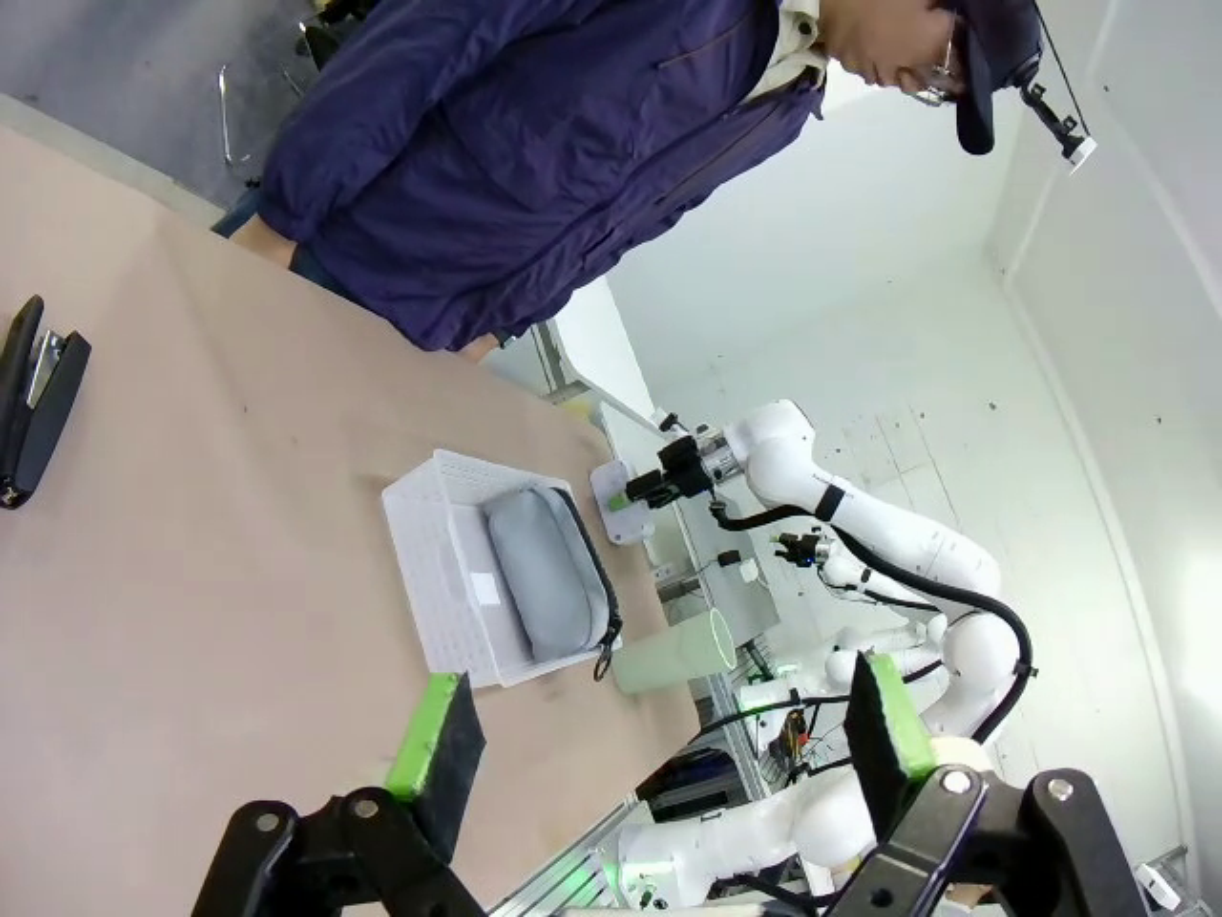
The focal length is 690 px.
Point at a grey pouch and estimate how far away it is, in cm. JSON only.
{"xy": [558, 581], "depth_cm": 69.7}
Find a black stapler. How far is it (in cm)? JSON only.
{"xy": [41, 373], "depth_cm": 29.4}
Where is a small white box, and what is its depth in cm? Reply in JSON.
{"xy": [464, 612], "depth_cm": 55.5}
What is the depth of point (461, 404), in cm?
83.1
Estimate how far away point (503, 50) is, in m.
0.540
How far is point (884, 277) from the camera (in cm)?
326.9
